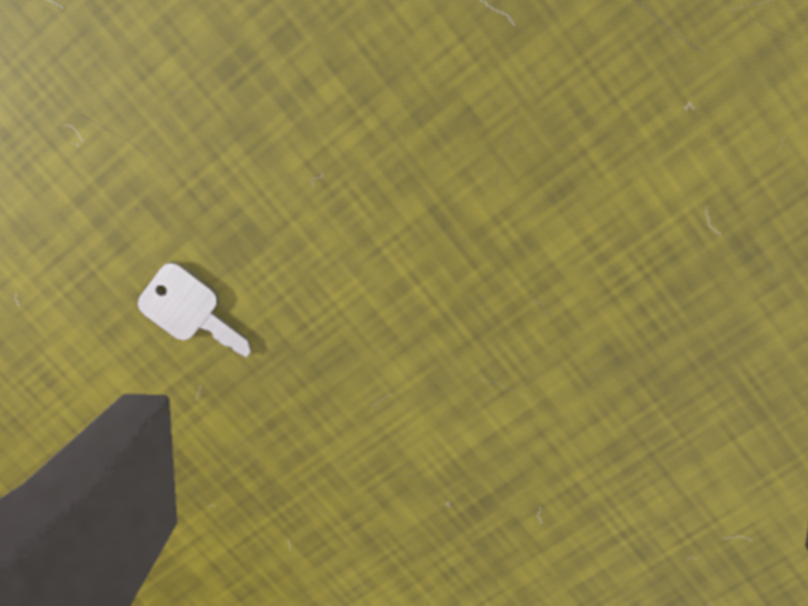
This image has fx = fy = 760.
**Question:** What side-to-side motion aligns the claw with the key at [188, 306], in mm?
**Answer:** left: 88 millimetres

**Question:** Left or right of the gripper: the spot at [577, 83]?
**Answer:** right

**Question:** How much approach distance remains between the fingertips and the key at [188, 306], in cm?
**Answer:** 12.0 centimetres

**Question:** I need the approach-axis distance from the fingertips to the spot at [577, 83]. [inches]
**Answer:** 4.7 inches

